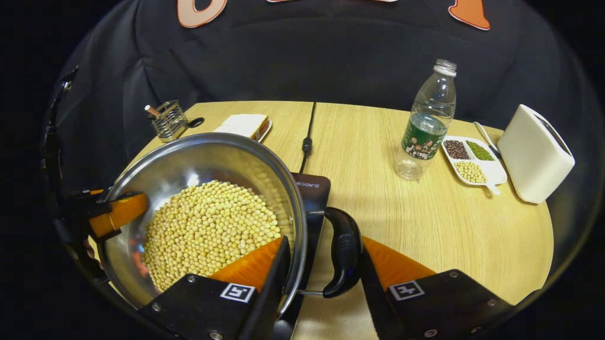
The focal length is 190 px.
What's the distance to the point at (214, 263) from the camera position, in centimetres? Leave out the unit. 17.0
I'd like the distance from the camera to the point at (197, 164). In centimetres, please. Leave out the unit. 24.3
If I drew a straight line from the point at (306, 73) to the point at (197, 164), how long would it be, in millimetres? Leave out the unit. 453
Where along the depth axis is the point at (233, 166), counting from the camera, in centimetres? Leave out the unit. 23.6
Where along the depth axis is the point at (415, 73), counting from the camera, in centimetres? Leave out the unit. 42.1
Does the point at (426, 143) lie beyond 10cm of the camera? yep
